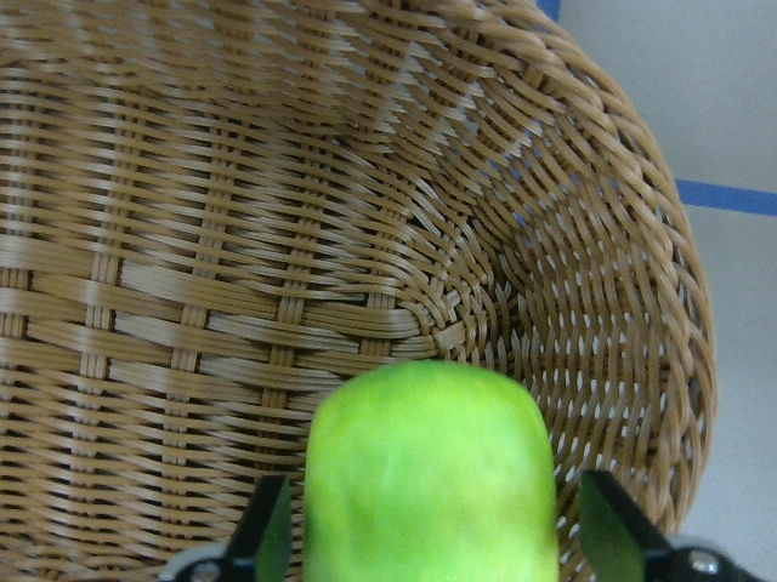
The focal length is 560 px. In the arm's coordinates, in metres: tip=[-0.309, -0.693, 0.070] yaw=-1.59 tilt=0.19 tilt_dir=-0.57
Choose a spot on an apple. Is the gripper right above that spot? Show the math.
Apple: at (430, 485)
Going straight down, the gripper lands at: (432, 494)
Gap right in the picture ≈ -0.003 m
Gap up in the picture ≈ 0.007 m
Picture right, in the arm's axes = (cos(yaw), sin(yaw)) = (cos(-1.59), sin(-1.59)) = (-0.019, -1.000)
Picture up, in the arm's axes = (-sin(yaw), cos(yaw)) = (1.000, -0.019)
Move = gap right * picture right + gap up * picture up = -0.003 * (-0.019, -1.000) + 0.007 * (1.000, -0.019) = (0.007, 0.003) m
New position = tip + move = (-0.309, -0.693) + (0.007, 0.003) = (-0.302, -0.690) m
Distance to move = sqrt(0.007^2 + 0.003^2) = 0.008 m
Lined up (within 0.02 m)? 0.008 < 0.02, so yes
